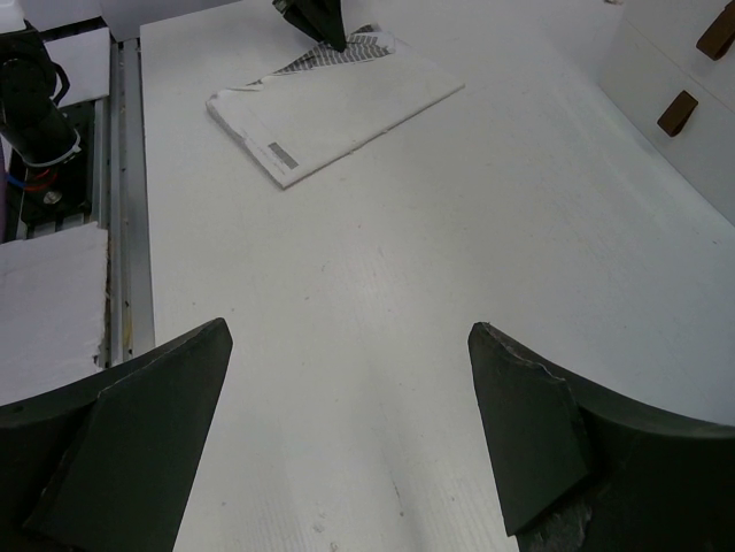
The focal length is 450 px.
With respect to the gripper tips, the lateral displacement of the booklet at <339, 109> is 30 millimeters left.
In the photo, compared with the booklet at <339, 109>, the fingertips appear lower.
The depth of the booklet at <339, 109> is 530 millimeters.
